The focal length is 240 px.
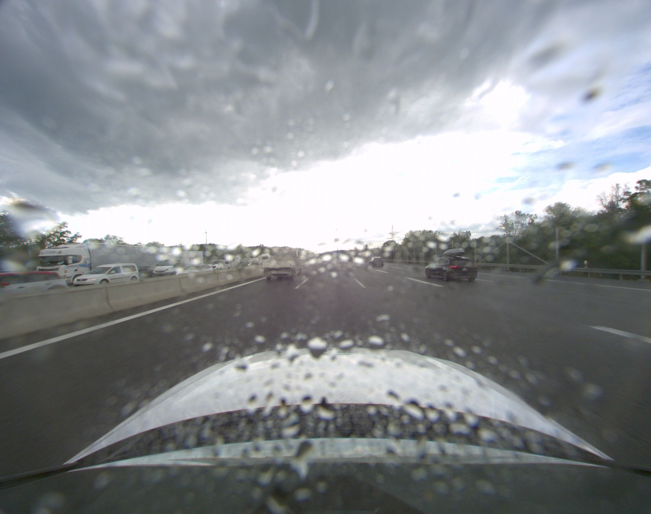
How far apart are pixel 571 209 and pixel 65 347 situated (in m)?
62.9

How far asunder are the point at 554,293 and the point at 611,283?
21.3ft

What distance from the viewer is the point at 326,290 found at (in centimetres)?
1120

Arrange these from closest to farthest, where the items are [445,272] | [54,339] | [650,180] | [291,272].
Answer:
[54,339], [445,272], [291,272], [650,180]

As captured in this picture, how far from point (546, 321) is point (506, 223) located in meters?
90.0

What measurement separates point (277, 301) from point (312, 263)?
57989mm

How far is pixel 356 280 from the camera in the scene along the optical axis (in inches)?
635

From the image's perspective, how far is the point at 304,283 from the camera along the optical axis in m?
14.5

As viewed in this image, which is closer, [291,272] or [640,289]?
[640,289]

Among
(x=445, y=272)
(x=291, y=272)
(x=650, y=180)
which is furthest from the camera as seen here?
(x=650, y=180)

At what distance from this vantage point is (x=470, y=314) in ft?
20.0

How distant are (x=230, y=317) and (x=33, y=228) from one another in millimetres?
78597

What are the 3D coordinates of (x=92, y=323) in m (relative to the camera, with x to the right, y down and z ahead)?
(-5.58, 1.58, 5.71)

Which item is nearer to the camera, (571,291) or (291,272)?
(571,291)

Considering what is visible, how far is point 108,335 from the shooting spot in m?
5.02

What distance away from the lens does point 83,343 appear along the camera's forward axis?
446cm

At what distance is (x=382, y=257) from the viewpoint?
39.3 meters

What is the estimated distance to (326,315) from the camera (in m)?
6.20

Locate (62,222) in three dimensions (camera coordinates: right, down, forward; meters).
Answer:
(-62.43, -7.53, 56.86)

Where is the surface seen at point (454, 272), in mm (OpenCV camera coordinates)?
(7138, 953, 13915)

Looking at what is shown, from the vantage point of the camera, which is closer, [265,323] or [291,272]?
[265,323]

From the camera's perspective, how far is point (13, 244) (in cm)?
4941

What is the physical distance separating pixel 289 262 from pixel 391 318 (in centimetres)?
1021
